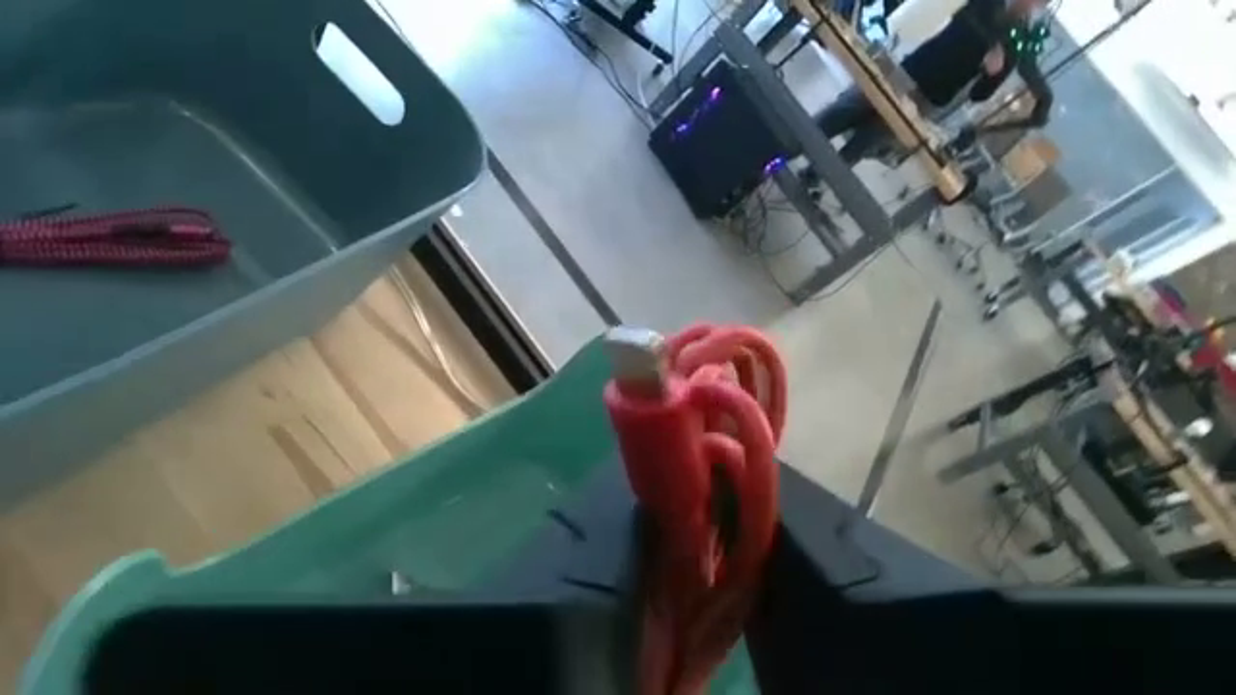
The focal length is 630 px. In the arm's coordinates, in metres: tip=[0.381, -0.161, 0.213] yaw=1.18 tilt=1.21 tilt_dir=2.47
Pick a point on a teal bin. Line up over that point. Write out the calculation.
Teal bin: pixel (435, 520)
Spot straight below the gripper: (691, 454)
Offset right in the picture ≈ 0.025 m, after correcting for the viewing angle (in raw pixels, the point is left of the landing spot)
Offset up in the picture ≈ 0.091 m, after correcting for the viewing angle (in raw pixels, the point is below the landing spot)
Picture right, in the arm's axes = (cos(yaw), sin(yaw)) = (cos(1.18), sin(1.18)) = (0.381, 0.925)
Picture up, in the arm's axes = (-sin(yaw), cos(yaw)) = (-0.925, 0.381)
Move = offset right * picture right + offset up * picture up = 0.025 * (0.381, 0.925) + 0.091 * (-0.925, 0.381) = (-0.075, 0.058) m
New position = tip + move = (0.381, -0.161) + (-0.075, 0.058) = (0.306, -0.103) m
Length of the move = sqrt((-0.075)^2 + 0.058^2) = 0.095 m
Already lined up (within 0.02 m)? 0.095 >= 0.02, so no
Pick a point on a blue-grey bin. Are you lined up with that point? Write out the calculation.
Blue-grey bin: pixel (178, 105)
Spot straight below the gripper: (691, 454)
Offset right in the picture ≈ -0.171 m
Offset up in the picture ≈ 0.262 m
Picture right, in the arm's axes = (cos(yaw), sin(yaw)) = (cos(1.18), sin(1.18)) = (0.381, 0.925)
Picture up, in the arm's axes = (-sin(yaw), cos(yaw)) = (-0.925, 0.381)
Move = offset right * picture right + offset up * picture up = -0.171 * (0.381, 0.925) + 0.262 * (-0.925, 0.381) = (-0.308, -0.058) m
New position = tip + move = (0.381, -0.161) + (-0.308, -0.058) = (0.073, -0.219) m
Length of the move = sqrt((-0.308)^2 + (-0.058)^2) = 0.313 m
Lined up (within 0.02 m)? 0.313 >= 0.02, so no
